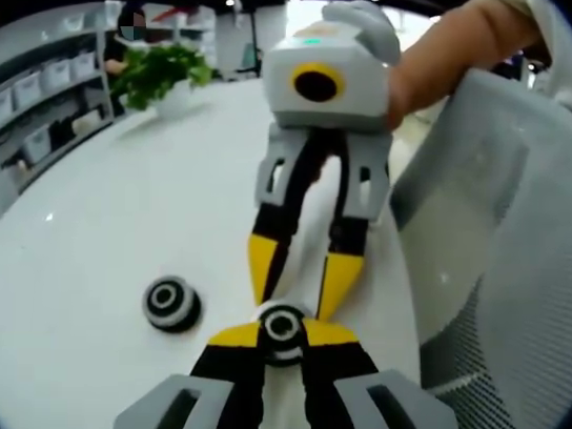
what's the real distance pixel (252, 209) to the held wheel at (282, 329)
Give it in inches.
The distance is about 5.6 inches.
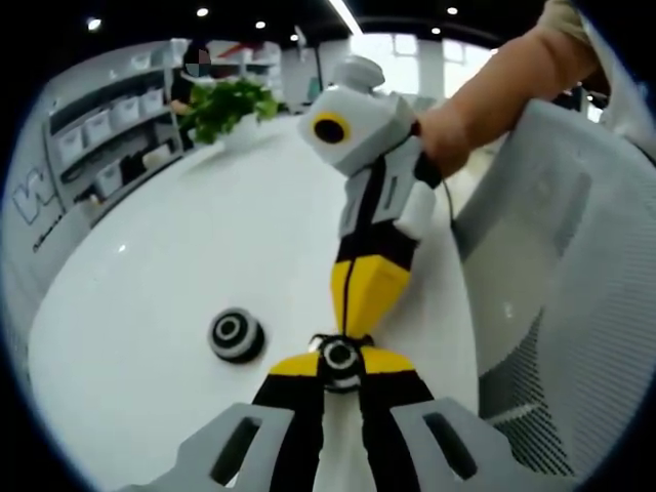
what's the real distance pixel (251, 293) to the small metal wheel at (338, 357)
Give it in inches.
The distance is about 4.2 inches.
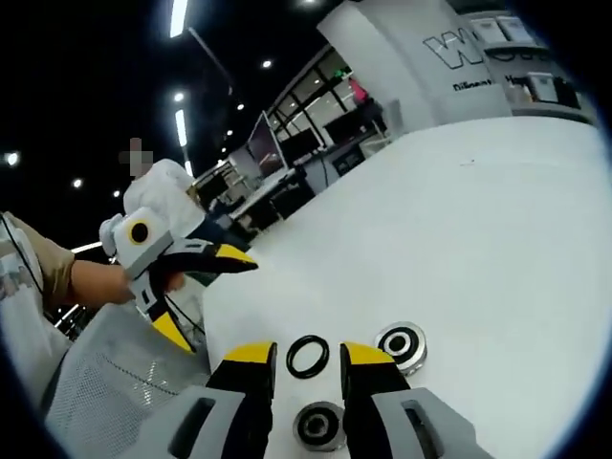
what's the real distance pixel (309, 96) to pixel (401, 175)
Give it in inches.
The distance is about 146.1 inches.
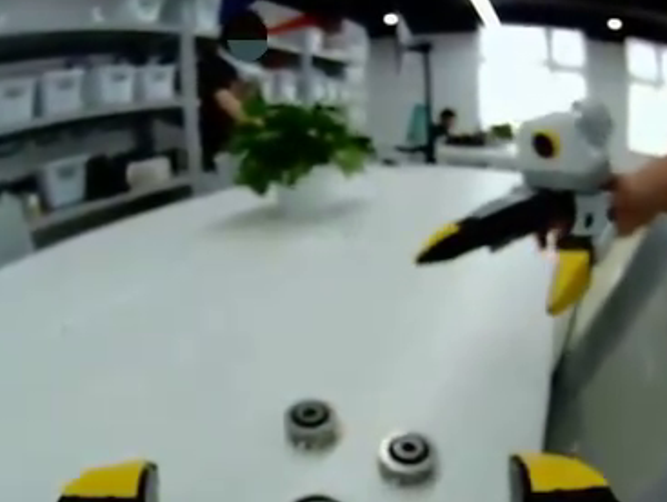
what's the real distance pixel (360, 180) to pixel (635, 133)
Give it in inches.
The distance is about 174.4 inches.
